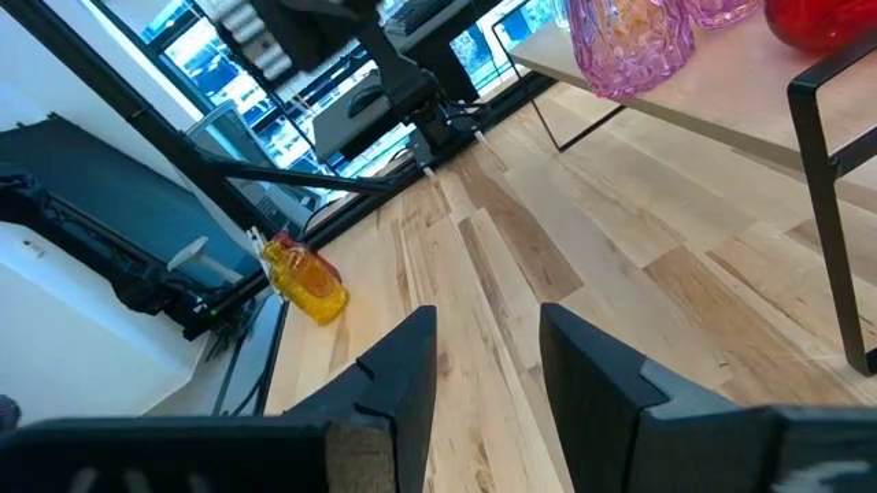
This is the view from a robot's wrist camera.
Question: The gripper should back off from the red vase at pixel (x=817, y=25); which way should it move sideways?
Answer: left

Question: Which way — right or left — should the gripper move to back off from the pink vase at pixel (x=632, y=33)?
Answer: left

